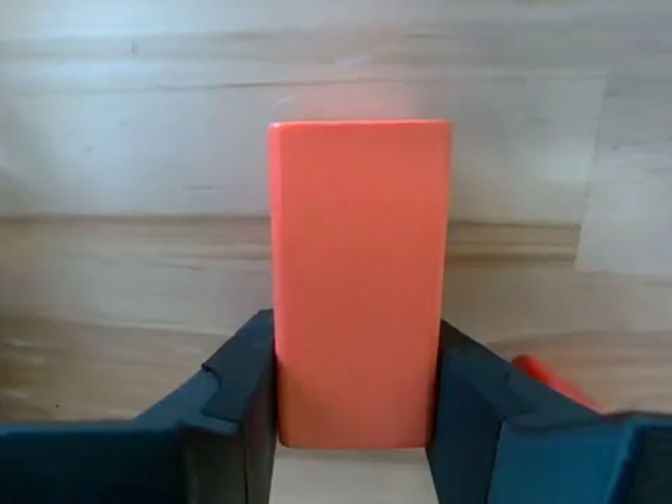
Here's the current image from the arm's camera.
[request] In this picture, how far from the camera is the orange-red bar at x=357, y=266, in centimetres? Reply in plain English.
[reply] The orange-red bar at x=357, y=266 sits 7.5 cm from the camera.
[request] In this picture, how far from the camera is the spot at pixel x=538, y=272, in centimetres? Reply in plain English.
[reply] The spot at pixel x=538, y=272 sits 9.9 cm from the camera.
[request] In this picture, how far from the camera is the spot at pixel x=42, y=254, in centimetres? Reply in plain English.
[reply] The spot at pixel x=42, y=254 sits 9.9 cm from the camera.
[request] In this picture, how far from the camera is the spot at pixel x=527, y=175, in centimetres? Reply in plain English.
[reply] The spot at pixel x=527, y=175 sits 9.4 cm from the camera.
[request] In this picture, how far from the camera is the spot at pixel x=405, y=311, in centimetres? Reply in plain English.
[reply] The spot at pixel x=405, y=311 sits 7.7 cm from the camera.
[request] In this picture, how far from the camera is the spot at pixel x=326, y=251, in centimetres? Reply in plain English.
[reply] The spot at pixel x=326, y=251 sits 7.5 cm from the camera.
